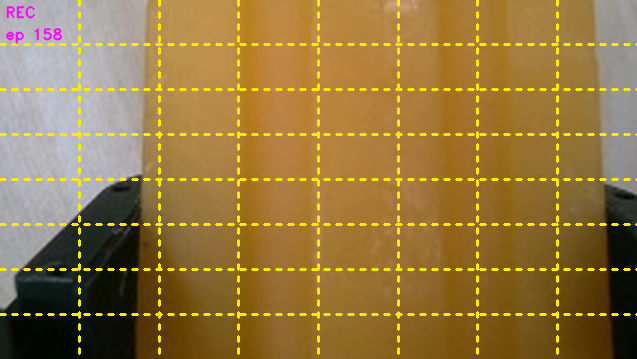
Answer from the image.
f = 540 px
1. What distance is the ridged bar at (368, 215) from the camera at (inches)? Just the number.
2.9
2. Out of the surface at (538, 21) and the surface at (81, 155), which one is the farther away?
surface at (81, 155)
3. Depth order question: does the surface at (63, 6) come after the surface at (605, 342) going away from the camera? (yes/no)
Yes
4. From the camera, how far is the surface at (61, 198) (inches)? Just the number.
5.2
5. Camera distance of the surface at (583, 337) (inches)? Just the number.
3.0
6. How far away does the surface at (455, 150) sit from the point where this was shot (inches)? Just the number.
3.0
